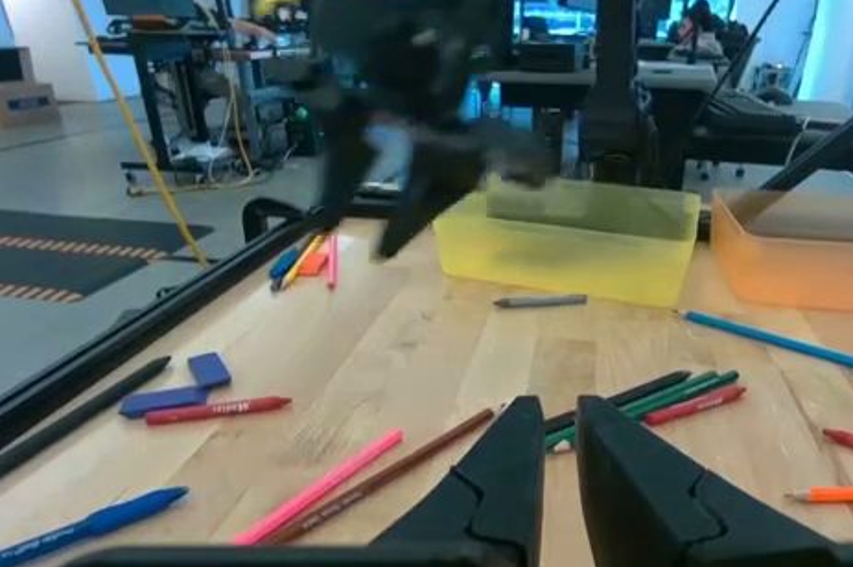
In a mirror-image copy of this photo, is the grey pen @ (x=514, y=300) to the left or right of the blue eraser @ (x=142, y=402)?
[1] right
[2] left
[2]
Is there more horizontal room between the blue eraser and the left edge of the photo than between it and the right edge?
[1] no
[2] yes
[1]
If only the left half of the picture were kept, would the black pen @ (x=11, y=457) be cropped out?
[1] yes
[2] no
[2]
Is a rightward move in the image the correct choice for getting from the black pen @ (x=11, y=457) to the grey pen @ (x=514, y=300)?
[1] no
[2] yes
[2]
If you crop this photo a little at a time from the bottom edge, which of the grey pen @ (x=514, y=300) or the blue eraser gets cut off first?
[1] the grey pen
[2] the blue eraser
[2]
